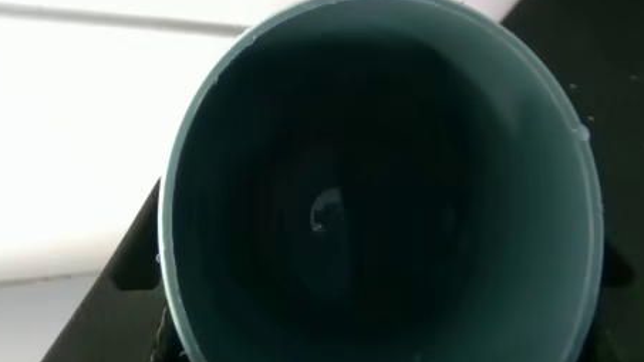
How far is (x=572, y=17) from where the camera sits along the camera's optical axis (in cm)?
25.4

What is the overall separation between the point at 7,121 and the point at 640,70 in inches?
15.49

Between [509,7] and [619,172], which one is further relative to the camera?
[509,7]

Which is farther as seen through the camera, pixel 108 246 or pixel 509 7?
pixel 108 246

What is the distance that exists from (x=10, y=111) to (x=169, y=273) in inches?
12.53

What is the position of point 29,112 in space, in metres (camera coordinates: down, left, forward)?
(-0.049, 0.208, 0.319)

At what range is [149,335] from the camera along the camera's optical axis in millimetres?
73

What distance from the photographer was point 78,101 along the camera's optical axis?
12.63 inches

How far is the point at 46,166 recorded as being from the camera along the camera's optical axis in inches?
14.83

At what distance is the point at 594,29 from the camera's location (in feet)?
0.797

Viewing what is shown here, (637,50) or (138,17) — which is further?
(138,17)

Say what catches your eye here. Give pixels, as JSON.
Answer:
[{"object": "wide teal-green plastic cup", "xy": [380, 198]}]

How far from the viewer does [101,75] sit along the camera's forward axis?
0.999 ft

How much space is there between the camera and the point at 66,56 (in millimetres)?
283

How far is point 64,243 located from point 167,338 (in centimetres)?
51.0

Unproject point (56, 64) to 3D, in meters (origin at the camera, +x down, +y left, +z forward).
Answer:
(-0.075, 0.170, 0.286)

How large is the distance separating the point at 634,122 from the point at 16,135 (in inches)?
15.70

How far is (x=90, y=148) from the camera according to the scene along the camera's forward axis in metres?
0.371
